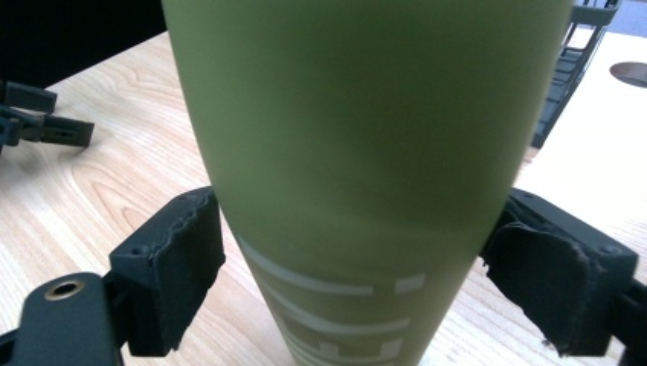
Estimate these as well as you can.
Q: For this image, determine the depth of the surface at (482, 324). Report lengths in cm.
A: Approximately 17.8 cm
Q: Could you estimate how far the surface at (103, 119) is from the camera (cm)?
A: Approximately 34.5 cm
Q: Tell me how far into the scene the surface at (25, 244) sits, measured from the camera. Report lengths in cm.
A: Approximately 24.3 cm
